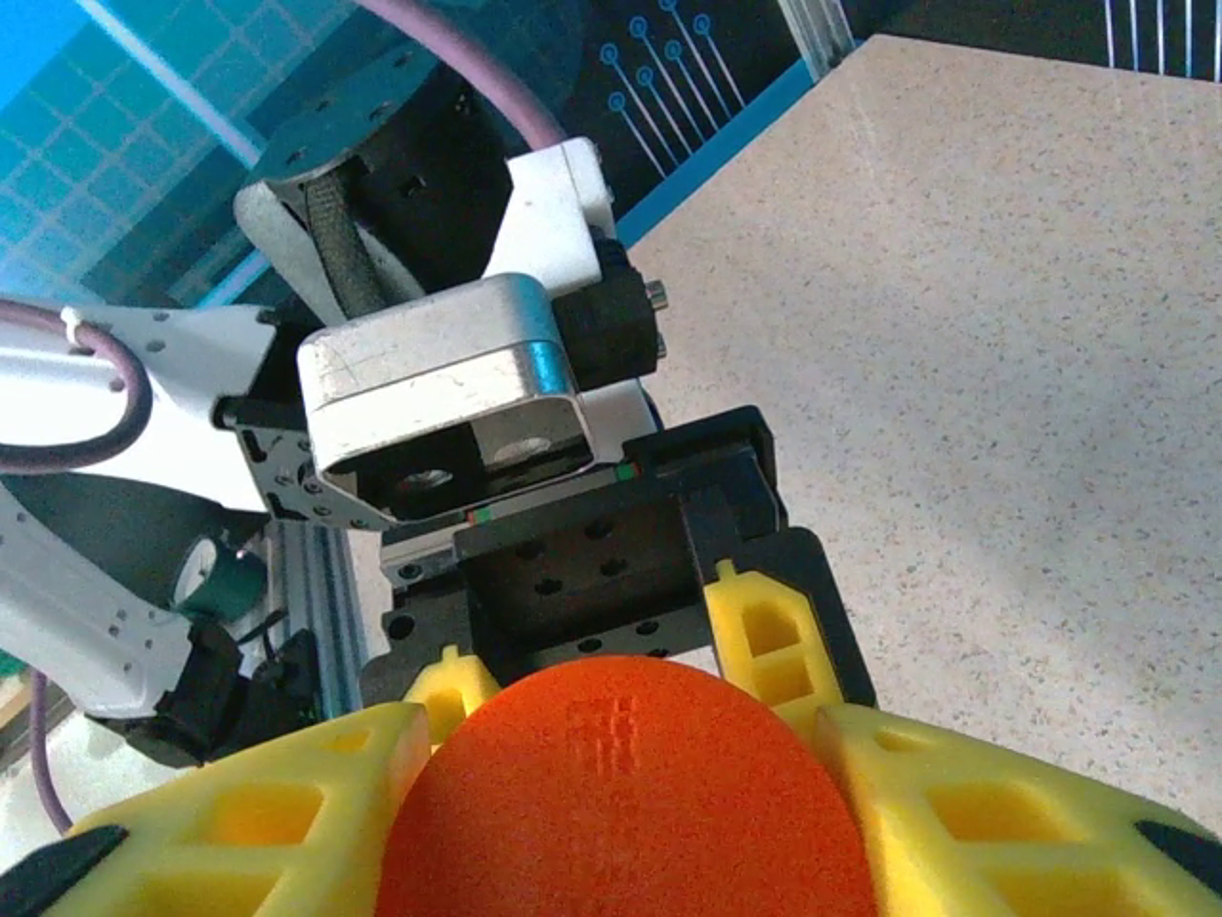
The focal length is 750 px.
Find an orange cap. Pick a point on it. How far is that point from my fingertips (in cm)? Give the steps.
Where the fingertips would meet: pixel (624, 744), depth ~ 9.3 cm
Orange cap: pixel (617, 784), depth ~ 7.3 cm
Ahead = object depth - fingertip depth = 7.3 - 9.3 = -2.0 cm
Right of the fingertips ~ -0.1 cm
Down from the fingertips ~ -0.4 cm
Straight-line distance = sqrt(ahead**2 + right**2 + down**2) = sqrt((-2.0)**2 + (-0.1)**2 + (-0.4)**2) = 2.0 cm
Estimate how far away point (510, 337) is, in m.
0.113
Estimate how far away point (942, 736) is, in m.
0.079
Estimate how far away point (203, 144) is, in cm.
62.5
